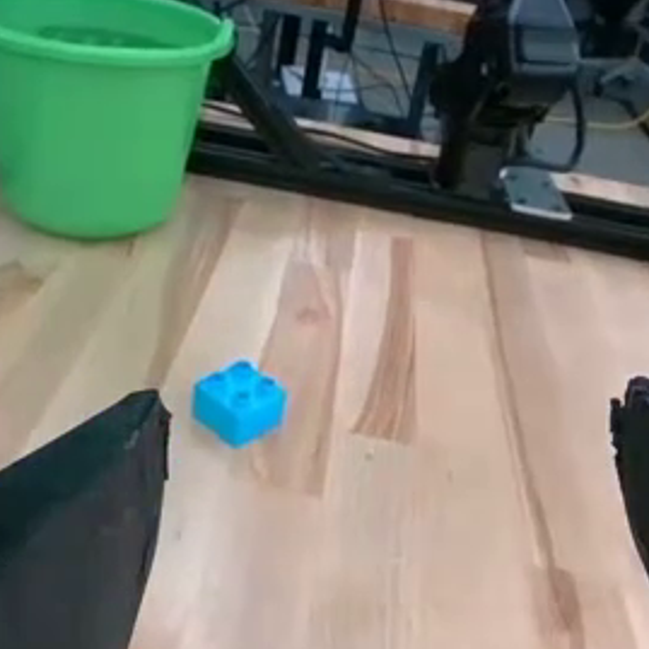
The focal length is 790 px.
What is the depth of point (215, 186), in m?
0.62
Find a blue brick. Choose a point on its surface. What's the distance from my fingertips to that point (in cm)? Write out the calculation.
Where the fingertips would meet: at (407, 431), depth ≈ 10.9 cm
Blue brick: at (235, 399), depth ≈ 36.4 cm
Ahead = object depth − fingertip depth = 36.4 − 10.9 = 25.5 cm
Right of the fingertips ≈ -5.5 cm
Down from the fingertips ≈ 2.8 cm
Total distance = √(ahead² + right² + down²) = √(25.5² + (-5.5)² + 2.8²) = 26.2 cm
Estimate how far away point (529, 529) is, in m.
0.35
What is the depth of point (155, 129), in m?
0.46
